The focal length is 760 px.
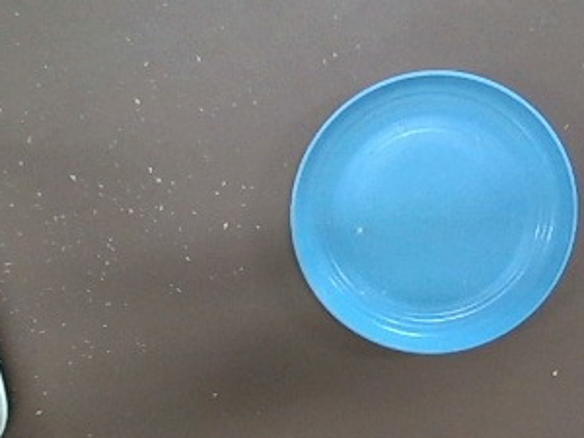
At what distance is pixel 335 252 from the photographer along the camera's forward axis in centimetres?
53.4

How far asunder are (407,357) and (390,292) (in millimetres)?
54

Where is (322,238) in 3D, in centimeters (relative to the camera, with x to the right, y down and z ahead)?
(2.2, 1.4, 53.0)

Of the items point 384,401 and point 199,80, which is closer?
point 199,80

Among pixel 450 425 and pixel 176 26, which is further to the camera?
pixel 450 425

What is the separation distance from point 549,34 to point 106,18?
0.30 meters

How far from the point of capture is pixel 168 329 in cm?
55.7

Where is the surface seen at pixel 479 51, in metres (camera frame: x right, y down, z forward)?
(0.131, -0.116, 0.515)

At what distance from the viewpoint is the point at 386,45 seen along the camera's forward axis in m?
0.52

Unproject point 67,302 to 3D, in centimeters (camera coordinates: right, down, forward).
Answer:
(-16.0, 6.0, 55.6)

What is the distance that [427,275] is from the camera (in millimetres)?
536

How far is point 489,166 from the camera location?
51.9 cm

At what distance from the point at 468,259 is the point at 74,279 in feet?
0.92

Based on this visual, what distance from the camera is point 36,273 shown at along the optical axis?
553 mm

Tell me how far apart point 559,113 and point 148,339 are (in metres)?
0.34

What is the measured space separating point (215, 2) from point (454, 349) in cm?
29.2

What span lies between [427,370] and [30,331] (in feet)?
0.95

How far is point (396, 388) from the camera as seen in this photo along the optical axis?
0.56 meters

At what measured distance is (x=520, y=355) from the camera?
551 millimetres

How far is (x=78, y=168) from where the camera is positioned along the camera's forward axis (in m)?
0.54

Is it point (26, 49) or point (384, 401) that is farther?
point (384, 401)
